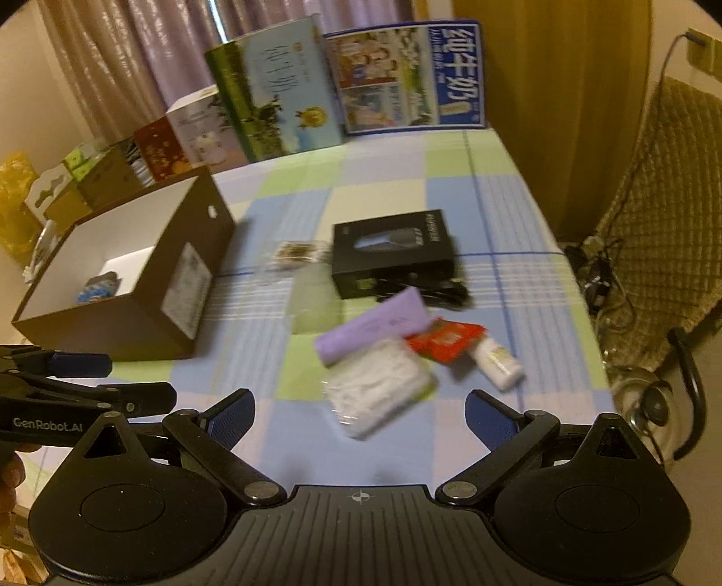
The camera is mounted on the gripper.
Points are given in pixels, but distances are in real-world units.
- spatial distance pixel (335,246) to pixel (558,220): 78cm.
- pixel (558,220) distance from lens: 82cm.
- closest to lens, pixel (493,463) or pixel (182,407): Pixel (493,463).
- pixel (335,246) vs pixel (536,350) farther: Pixel (335,246).
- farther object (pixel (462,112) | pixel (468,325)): Pixel (462,112).
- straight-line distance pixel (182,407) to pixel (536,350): 36cm.
